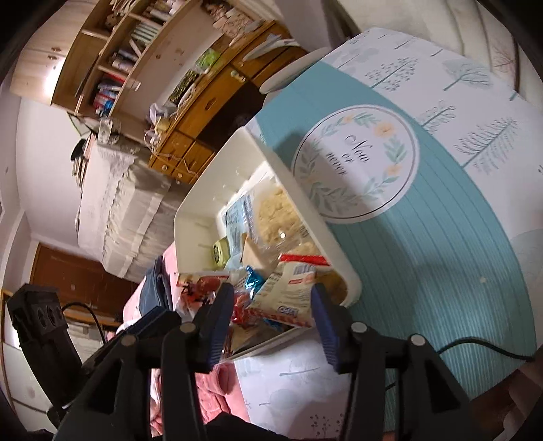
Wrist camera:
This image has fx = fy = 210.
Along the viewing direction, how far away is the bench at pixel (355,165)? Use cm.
about 25.9 centimetres

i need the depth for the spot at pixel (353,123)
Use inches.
about 10.8 inches

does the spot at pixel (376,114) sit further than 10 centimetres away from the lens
yes

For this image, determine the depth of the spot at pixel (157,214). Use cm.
about 138.6 centimetres

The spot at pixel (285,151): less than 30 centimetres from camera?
no

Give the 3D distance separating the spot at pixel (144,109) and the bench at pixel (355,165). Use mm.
about 1744 millimetres

